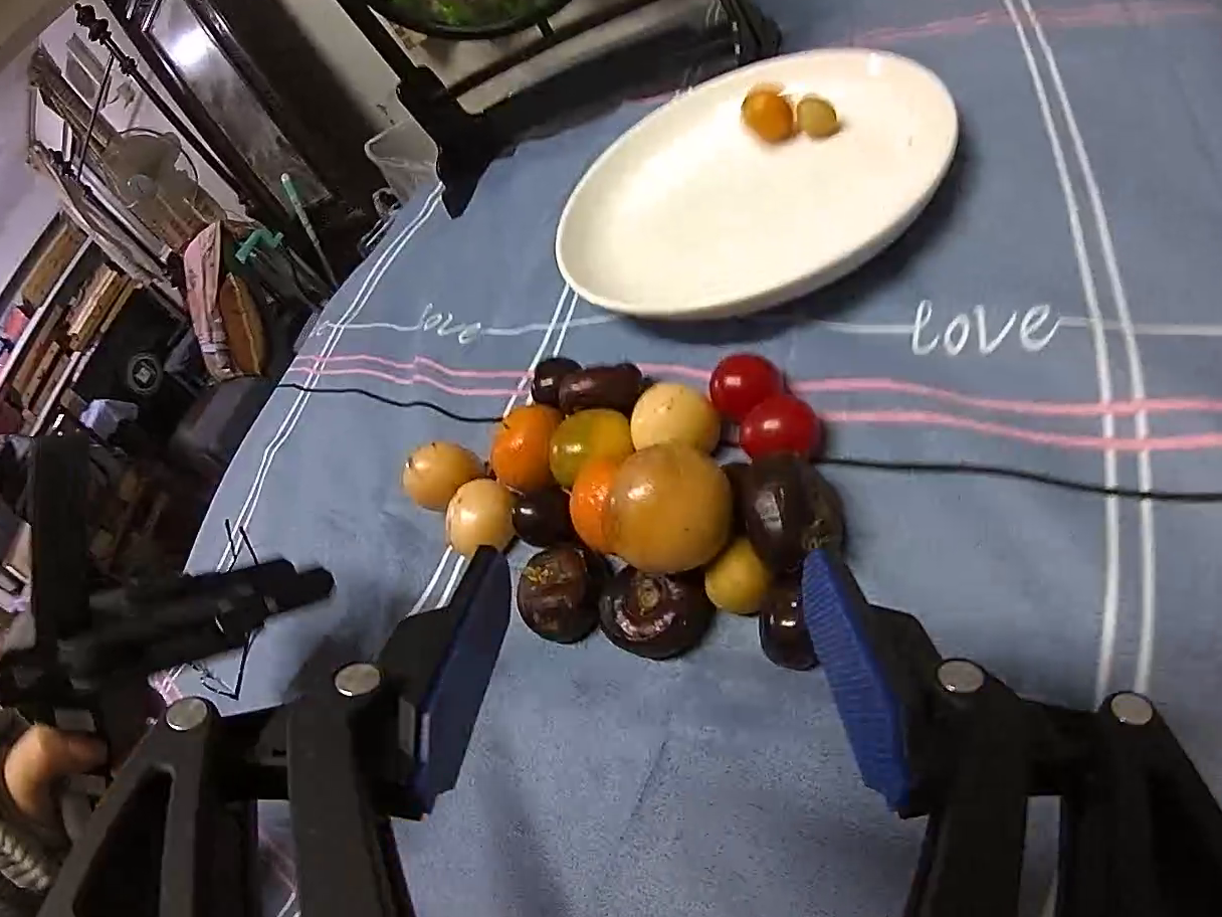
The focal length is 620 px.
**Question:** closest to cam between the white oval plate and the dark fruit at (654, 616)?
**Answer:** The dark fruit is in front.

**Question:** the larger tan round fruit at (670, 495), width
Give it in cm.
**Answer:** That'd be about 4.0 centimeters.

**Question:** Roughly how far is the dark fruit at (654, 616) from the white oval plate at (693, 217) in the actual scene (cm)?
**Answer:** Approximately 25.1 centimeters.

